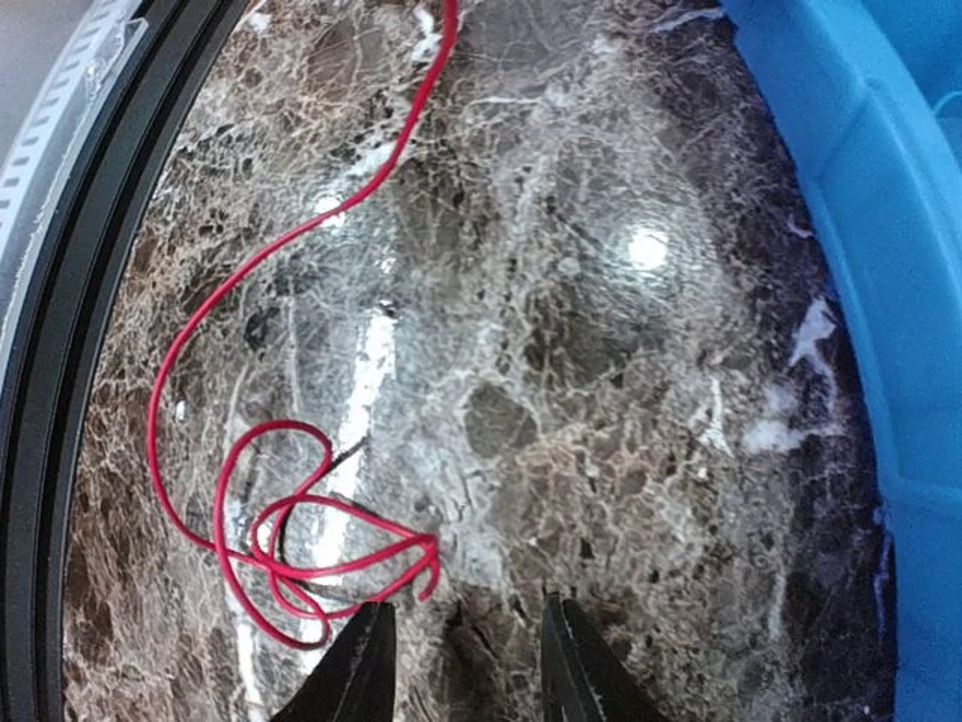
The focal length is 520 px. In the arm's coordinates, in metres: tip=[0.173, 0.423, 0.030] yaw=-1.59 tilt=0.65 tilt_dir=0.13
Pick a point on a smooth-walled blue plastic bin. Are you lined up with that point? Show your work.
Smooth-walled blue plastic bin: pixel (860, 78)
Going straight down, the gripper lands at: (477, 604)
Error right in the image ≈ 0.075 m
Error up in the image ≈ 0.093 m
Image right, in the arm's axes = (cos(yaw), sin(yaw)) = (cos(-1.59), sin(-1.59)) = (-0.019, -1.000)
Image up, in the arm's axes = (-sin(yaw), cos(yaw)) = (1.000, -0.019)
Move = error right × image right + error up × image up = 0.075 × (-0.019, -1.000) + 0.093 × (1.000, -0.019) = (0.092, -0.077) m
Goal = tip + move = (0.173, 0.423) + (0.092, -0.077) = (0.265, 0.346) m
Distance to move = √(0.092² + (-0.077)²) = 0.120 m
Lined up (within 0.02 m)? 0.120 ≥ 0.02, so no
